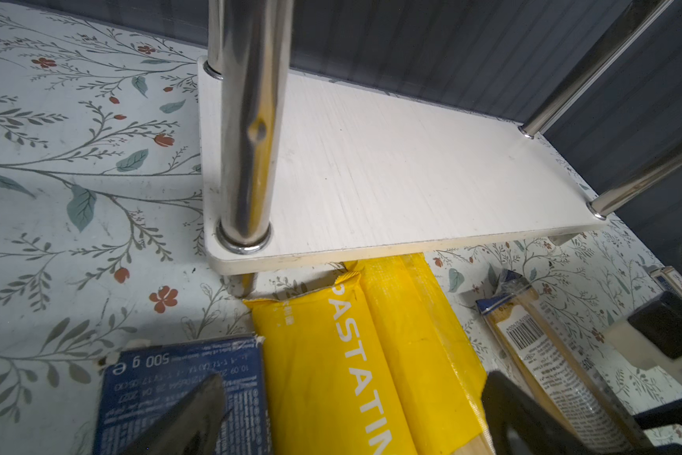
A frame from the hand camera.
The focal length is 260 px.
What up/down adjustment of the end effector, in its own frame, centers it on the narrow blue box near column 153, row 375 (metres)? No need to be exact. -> 0.03 down
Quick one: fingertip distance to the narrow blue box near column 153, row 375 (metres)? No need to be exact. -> 0.10
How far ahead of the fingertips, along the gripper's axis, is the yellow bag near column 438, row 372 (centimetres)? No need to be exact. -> 7
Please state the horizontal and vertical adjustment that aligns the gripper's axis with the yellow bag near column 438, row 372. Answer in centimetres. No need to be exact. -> 6 right, then 8 down
